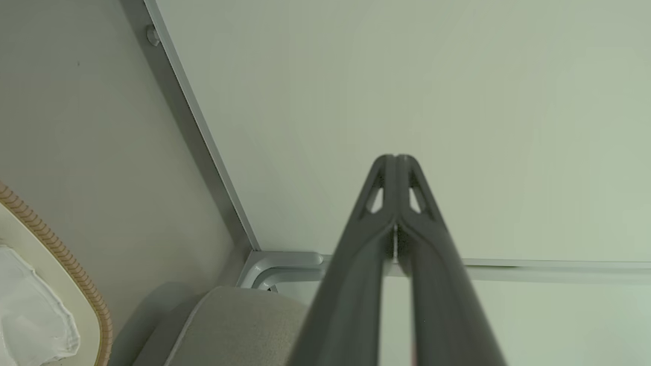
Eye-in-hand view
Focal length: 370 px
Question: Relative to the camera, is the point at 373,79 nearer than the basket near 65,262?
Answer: No

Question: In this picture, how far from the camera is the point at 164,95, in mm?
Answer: 760 mm

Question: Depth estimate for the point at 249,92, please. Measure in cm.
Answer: 67.8 cm

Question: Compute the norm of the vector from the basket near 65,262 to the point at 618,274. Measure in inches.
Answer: 40.2 in

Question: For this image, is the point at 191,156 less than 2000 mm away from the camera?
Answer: Yes

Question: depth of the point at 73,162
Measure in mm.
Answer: 586 mm

